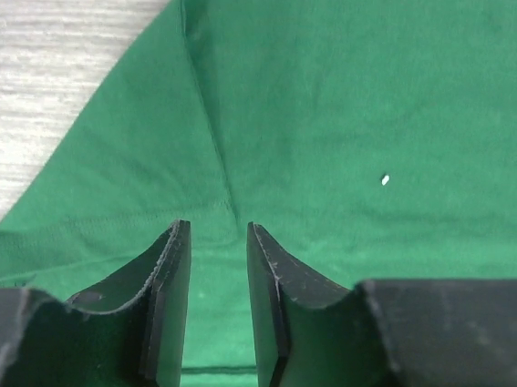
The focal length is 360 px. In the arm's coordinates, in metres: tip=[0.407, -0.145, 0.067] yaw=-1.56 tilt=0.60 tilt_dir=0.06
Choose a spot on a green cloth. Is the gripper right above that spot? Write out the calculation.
Green cloth: at (266, 101)
Where the gripper would land: (221, 196)
Gap right in the picture ≈ 0.023 m
Gap up in the picture ≈ 0.051 m
Picture right, in the arm's axes = (cos(yaw), sin(yaw)) = (cos(-1.56), sin(-1.56)) = (0.011, -1.000)
Picture up, in the arm's axes = (-sin(yaw), cos(yaw)) = (1.000, 0.011)
Move = gap right × picture right + gap up × picture up = 0.023 × (0.011, -1.000) + 0.051 × (1.000, 0.011) = (0.051, -0.022) m
New position = tip + move = (0.407, -0.145) + (0.051, -0.022) = (0.458, -0.167) m
Distance to move = √(0.051² + (-0.022)²) = 0.056 m
Lined up (within 0.02 m)? 0.056 ≥ 0.02, so no
